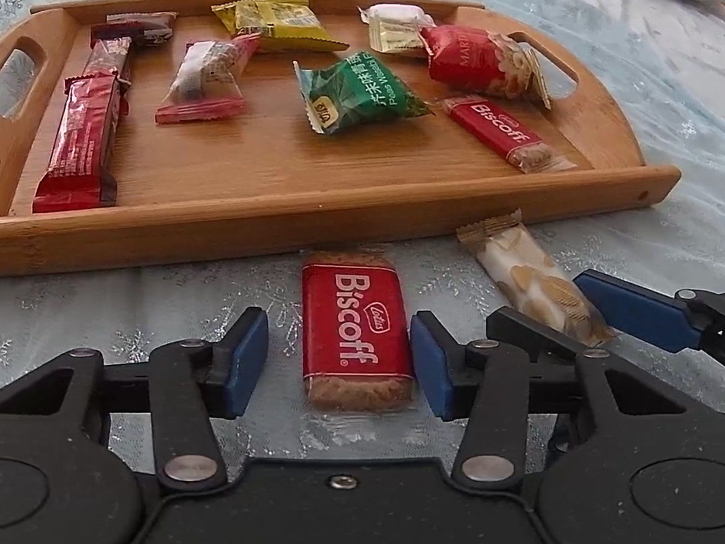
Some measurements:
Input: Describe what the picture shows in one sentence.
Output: A black gripper with blue pads is positioned around a red Biscoff packet on a pale patterned cloth, in front of a wooden tray of wrapped snacks.
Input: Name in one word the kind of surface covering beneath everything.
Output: Tablecloth
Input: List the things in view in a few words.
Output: Wooden tray, assorted wrapped snacks, Biscoff packets, cloth, black gripper
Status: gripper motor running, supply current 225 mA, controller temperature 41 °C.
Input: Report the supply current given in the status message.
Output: 225 mA
Input: What gripper opening do I need for the green pea packet near column 360, row 95?
Output: 0.05 m
